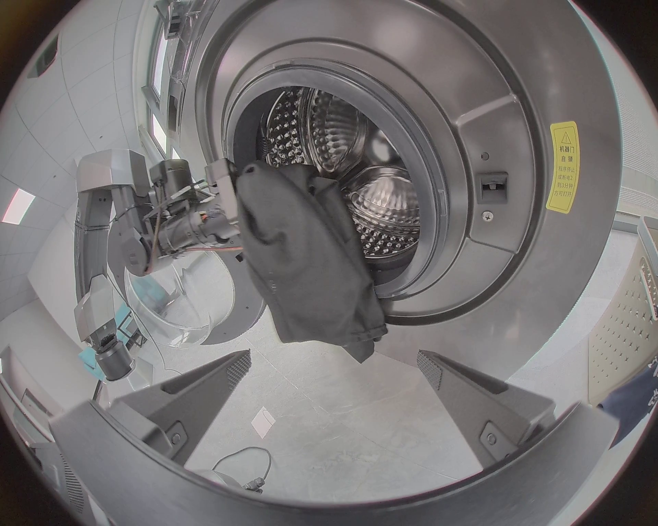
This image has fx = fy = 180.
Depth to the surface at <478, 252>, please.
About 122 millimeters.

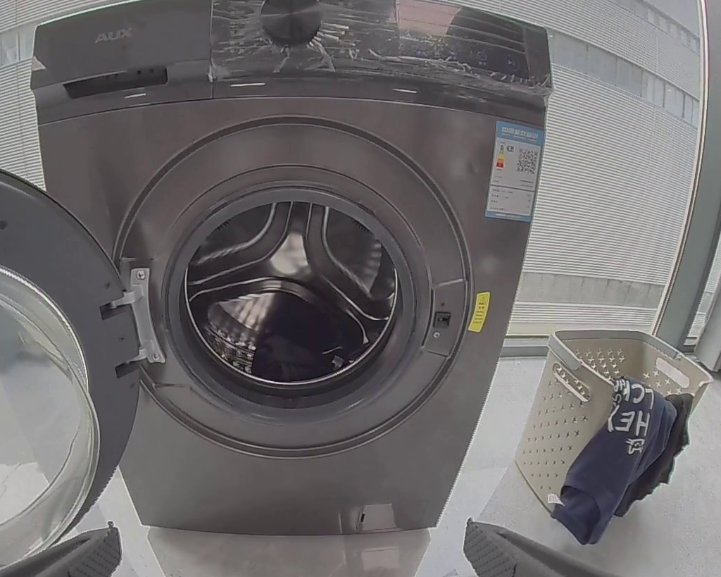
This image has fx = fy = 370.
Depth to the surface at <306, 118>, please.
About 370 millimeters.

